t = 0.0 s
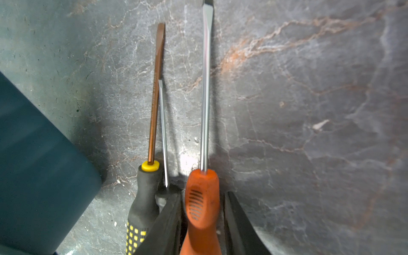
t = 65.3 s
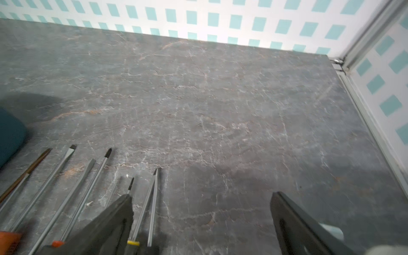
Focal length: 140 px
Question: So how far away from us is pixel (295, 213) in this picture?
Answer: Approximately 7.4 cm.

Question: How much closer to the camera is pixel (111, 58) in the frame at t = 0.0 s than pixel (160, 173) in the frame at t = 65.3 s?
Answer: 6.4 cm.

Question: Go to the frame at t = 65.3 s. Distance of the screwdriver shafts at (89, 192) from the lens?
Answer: Approximately 17.0 cm.

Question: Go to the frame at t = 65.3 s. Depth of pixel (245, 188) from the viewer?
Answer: Approximately 18.2 cm.

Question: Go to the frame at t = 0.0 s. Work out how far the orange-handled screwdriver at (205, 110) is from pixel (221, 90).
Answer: Approximately 1.6 cm.

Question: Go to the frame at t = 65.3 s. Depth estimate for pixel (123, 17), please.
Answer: Approximately 43.8 cm.

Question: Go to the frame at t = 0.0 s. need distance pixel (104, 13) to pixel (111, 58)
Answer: Approximately 3.7 cm.

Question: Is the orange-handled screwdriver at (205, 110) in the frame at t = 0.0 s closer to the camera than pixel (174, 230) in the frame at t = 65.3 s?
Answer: Yep.

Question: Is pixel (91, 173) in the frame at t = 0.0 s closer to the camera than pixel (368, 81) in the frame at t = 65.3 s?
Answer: Yep.

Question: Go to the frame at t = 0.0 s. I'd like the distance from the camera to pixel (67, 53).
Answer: Approximately 16.0 cm.

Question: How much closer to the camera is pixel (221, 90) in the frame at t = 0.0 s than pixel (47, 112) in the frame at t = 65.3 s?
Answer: 16.7 cm.

